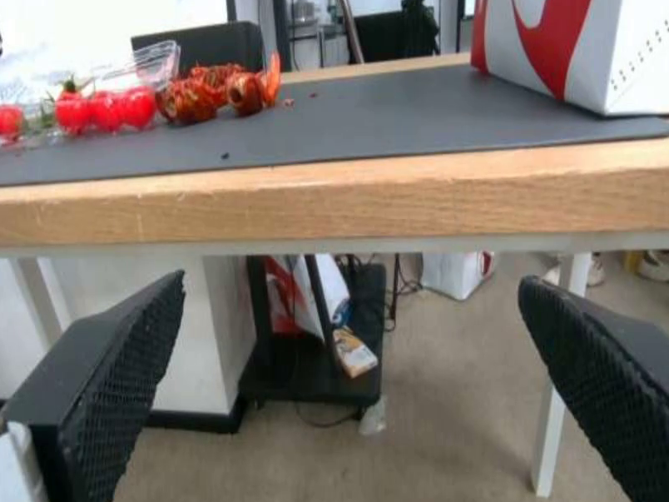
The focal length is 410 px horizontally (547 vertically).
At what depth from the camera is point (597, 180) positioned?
0.575ft

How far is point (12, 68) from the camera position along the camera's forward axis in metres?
0.54

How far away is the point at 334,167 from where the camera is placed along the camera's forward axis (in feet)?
0.70

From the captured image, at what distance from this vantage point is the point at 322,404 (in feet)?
4.16

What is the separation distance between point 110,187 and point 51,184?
2.19 inches

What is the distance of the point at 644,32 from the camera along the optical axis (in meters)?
0.21

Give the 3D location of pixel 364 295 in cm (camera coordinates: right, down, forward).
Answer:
(11.3, 12.8, 155.2)

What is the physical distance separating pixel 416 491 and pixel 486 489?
0.17 meters

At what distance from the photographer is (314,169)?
21.4 cm

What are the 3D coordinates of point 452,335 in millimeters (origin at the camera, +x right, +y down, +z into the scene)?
(428, 233, 1484)

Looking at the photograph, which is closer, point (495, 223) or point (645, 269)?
point (495, 223)

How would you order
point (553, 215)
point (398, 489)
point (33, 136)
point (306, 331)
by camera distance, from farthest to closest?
1. point (306, 331)
2. point (398, 489)
3. point (33, 136)
4. point (553, 215)

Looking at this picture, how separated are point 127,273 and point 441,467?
922mm

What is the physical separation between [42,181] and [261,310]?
1.03 metres

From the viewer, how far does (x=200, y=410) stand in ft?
3.97

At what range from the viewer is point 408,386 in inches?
51.08

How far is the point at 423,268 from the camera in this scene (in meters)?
1.74

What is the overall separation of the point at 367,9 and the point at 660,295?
195.9cm

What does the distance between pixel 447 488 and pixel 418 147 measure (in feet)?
3.15

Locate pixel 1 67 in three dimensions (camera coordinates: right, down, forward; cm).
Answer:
(-46.0, -19.1, 53.9)

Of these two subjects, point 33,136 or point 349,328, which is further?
point 349,328

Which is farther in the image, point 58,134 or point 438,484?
point 438,484

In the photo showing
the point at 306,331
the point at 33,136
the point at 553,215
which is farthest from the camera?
the point at 306,331
